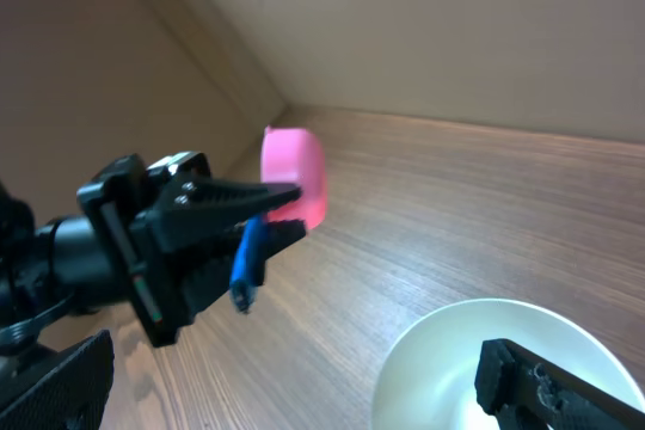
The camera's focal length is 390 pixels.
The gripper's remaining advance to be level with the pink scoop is 15.7 centimetres.
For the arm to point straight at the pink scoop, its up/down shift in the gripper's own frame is 0.6 centimetres up.
